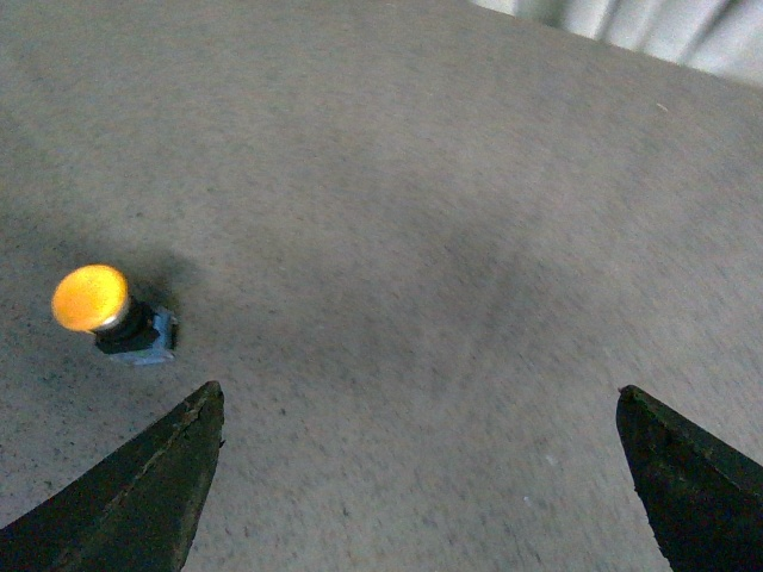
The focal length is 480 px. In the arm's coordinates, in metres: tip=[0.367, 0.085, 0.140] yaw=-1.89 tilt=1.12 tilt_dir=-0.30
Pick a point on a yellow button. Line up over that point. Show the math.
Yellow button: pixel (91, 297)
Spot straight below the gripper: (404, 527)
Error right in the image ~ -0.164 m
Error up in the image ~ 0.095 m
Image right, in the arm's axes = (cos(yaw), sin(yaw)) = (cos(-1.89), sin(-1.89)) = (-0.314, -0.949)
Image up, in the arm's axes = (-sin(yaw), cos(yaw)) = (0.949, -0.314)
Move = error right * image right + error up * image up = -0.164 * (-0.314, -0.949) + 0.095 * (0.949, -0.314) = (0.142, 0.126) m
Goal = tip + move = (0.367, 0.085) + (0.142, 0.126) = (0.509, 0.211) m
Distance to move = sqrt(0.142**2 + 0.126**2) = 0.190 m
Lined up to begin with (within 0.02 m)? 0.190 >= 0.02, so no
